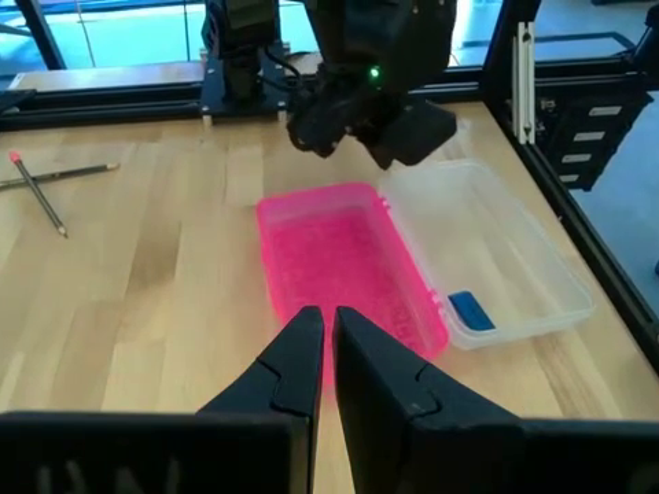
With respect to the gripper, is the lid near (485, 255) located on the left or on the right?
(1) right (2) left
(1) right
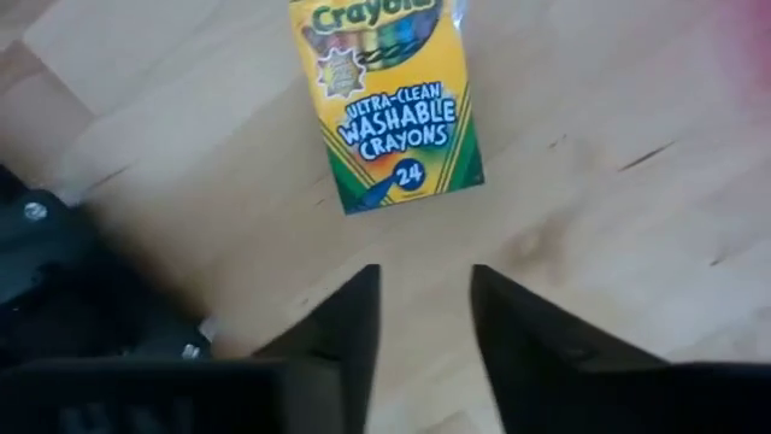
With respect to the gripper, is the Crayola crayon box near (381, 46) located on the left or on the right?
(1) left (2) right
(1) left
